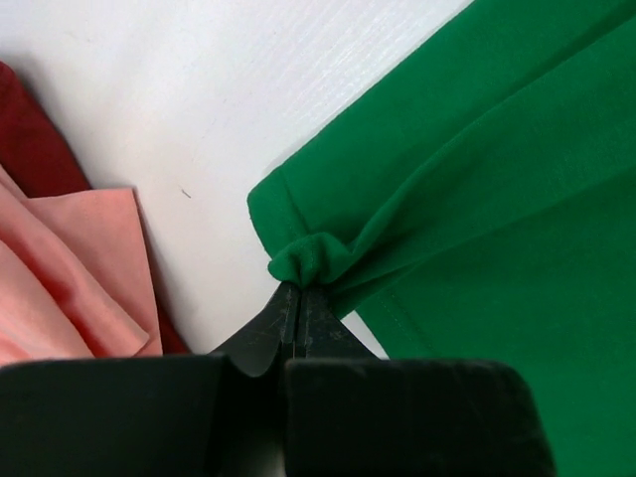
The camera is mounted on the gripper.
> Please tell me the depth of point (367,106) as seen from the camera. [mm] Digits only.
142
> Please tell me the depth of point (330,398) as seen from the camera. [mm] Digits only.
32
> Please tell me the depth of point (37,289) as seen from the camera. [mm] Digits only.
183
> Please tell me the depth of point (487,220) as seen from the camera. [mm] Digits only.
134
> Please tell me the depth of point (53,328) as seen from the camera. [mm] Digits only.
183
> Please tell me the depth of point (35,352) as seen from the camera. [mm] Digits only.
186
